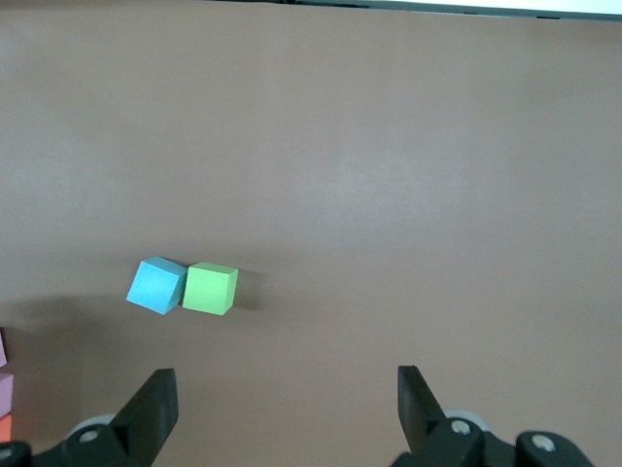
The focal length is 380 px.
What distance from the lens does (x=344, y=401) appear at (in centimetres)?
61.0

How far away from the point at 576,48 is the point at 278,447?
0.80 meters

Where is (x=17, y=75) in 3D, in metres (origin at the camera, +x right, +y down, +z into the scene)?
(-0.456, -0.247, 0.576)

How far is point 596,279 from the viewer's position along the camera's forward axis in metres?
0.60

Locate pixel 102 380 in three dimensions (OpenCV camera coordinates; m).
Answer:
(-0.340, 0.235, 0.601)

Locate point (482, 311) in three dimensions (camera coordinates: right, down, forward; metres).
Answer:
(0.274, 0.124, 0.606)

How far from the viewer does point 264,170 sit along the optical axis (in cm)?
58.9

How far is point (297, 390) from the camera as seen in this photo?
0.61m

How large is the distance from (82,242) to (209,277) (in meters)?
0.23

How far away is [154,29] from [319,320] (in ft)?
1.71

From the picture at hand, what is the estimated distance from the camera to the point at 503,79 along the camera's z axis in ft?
1.93

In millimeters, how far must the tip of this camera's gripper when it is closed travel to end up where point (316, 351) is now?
460

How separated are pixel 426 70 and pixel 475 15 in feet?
0.38

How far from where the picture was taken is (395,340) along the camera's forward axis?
606mm

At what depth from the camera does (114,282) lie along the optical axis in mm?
594

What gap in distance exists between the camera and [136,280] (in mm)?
535

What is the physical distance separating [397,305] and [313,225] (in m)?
0.19

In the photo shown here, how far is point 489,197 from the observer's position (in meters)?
0.60

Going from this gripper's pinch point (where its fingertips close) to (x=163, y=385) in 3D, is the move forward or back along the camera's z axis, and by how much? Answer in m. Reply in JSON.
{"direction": "back", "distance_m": 0.029}

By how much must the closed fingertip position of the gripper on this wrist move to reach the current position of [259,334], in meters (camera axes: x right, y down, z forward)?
(-0.076, 0.099, 0.438)

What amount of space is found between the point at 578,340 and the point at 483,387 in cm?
17.4

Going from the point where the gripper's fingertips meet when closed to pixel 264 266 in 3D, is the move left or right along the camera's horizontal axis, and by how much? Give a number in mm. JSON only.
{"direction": "left", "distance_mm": 66}
